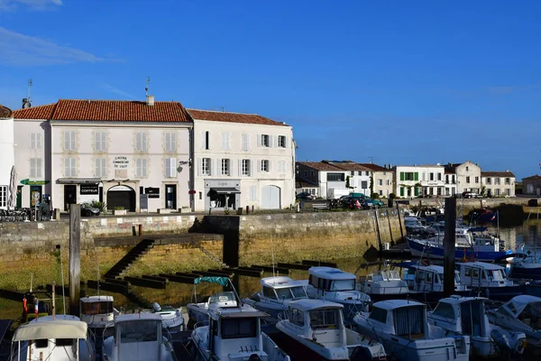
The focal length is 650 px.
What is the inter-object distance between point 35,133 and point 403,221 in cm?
2991

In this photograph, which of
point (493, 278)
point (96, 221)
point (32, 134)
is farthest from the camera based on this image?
point (32, 134)

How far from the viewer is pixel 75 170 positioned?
46000 mm

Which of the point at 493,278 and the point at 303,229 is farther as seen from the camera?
the point at 303,229

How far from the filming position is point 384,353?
17.6 m

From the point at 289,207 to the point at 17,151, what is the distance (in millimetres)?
21195

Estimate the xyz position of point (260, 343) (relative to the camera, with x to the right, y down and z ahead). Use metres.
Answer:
(-0.28, 4.33, 17.30)

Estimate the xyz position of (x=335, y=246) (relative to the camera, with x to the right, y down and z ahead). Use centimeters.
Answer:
(454, 460, 4512)

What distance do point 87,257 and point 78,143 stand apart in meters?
13.6

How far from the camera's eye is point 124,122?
46.8m

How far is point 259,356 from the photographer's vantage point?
16562 millimetres

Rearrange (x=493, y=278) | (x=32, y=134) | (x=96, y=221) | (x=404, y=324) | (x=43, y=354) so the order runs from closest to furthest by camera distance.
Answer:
1. (x=43, y=354)
2. (x=404, y=324)
3. (x=493, y=278)
4. (x=96, y=221)
5. (x=32, y=134)

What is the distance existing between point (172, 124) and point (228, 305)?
25347 millimetres

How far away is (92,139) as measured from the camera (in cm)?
4631

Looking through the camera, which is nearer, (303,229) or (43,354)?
(43,354)

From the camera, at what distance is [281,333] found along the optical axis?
20359mm

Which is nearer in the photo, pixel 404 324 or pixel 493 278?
pixel 404 324

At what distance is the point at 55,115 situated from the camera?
151 ft

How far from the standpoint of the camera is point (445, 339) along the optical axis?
1806 cm

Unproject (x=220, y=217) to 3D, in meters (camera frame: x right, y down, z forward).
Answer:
(-3.21, 2.34, 41.66)

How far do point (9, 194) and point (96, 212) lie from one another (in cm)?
560

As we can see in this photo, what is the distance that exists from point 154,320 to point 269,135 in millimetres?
35378

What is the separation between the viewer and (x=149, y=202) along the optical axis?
47.4 m
